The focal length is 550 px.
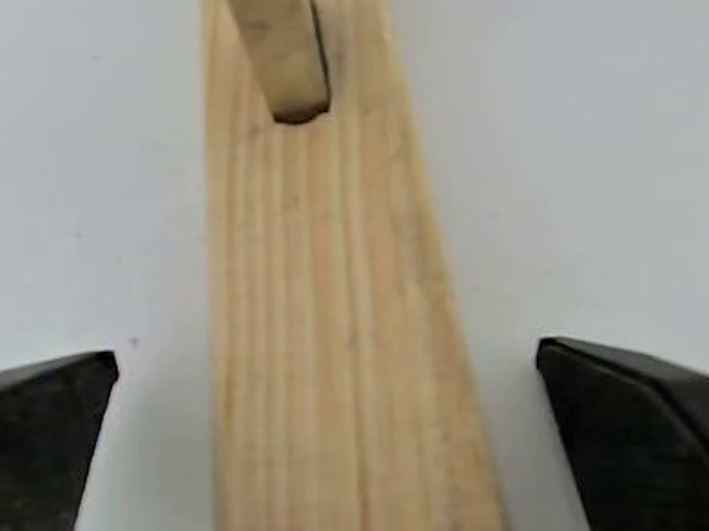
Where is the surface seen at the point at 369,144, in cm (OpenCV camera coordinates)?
(0.2, -2.0, 9.9)

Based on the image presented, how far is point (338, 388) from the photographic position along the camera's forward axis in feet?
0.261

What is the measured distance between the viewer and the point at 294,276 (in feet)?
0.291

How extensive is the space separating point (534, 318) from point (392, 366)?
0.131ft

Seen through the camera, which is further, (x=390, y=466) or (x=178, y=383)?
(x=178, y=383)

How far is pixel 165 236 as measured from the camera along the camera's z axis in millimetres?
119

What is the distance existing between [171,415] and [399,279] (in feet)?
0.162

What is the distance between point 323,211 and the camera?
9.4 centimetres

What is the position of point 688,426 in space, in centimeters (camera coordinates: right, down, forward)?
(3.7, 1.8, 6.5)

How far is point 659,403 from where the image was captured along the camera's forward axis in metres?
0.070

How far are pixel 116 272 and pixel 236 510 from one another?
0.207 feet

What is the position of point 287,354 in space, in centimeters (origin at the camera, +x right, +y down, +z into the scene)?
(-1.0, 1.4, 8.3)

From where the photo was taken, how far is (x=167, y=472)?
89 millimetres

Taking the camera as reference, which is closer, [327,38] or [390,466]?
[390,466]

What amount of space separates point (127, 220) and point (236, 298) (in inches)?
1.89

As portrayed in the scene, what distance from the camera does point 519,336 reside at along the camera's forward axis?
107mm

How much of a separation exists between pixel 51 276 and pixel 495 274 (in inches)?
3.65

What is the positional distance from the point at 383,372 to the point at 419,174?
37mm

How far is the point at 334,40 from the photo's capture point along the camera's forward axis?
0.108 meters

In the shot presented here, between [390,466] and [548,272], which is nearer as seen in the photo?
[390,466]

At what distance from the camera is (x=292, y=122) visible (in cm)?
10.1
